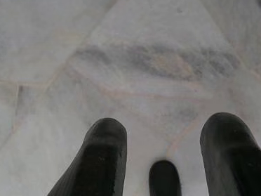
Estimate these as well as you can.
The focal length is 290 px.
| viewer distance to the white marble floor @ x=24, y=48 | 692 mm |
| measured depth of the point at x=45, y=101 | 676 mm |
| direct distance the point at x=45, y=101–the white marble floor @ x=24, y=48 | 136 mm |
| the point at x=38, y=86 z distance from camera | 681 mm |
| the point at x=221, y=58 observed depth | 658 mm |
